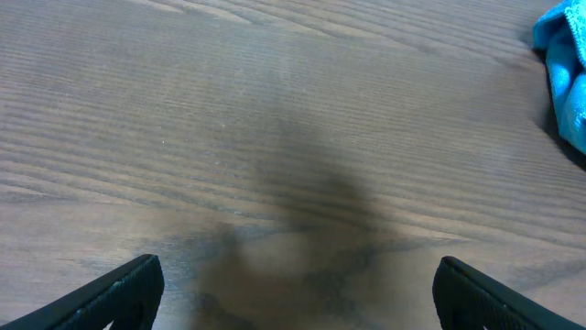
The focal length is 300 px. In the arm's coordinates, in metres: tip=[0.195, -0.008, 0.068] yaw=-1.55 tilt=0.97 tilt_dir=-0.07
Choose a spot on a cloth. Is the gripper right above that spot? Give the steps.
Cloth: pixel (560, 27)
Going straight down, the gripper lands at: (272, 296)
Gap right in the picture ≈ 0.267 m
Gap up in the picture ≈ 0.244 m
Picture right, in the arm's axes = (cos(yaw), sin(yaw)) = (cos(-1.55), sin(-1.55)) = (0.021, -1.000)
Picture up, in the arm's axes = (-sin(yaw), cos(yaw)) = (1.000, 0.021)
Move = gap right × picture right + gap up × picture up = 0.267 × (0.021, -1.000) + 0.244 × (1.000, 0.021) = (0.250, -0.262) m
Target = tip + move = (0.195, -0.008) + (0.250, -0.262) = (0.445, -0.270) m
Length of the move = √(0.250² + (-0.262)²) = 0.362 m
Lined up (within 0.02 m)? 0.362 ≥ 0.02, so no
